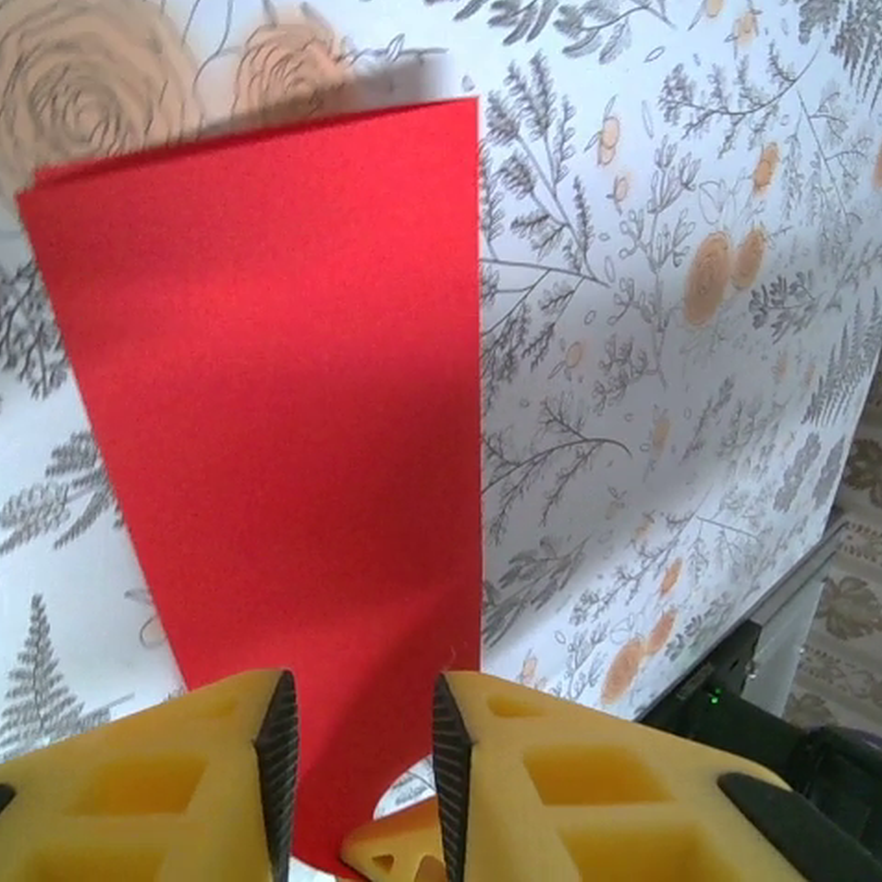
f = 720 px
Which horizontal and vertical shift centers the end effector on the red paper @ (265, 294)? left: 0.8 inches and up: 1.4 inches
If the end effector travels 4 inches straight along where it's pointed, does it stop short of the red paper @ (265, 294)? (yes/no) no
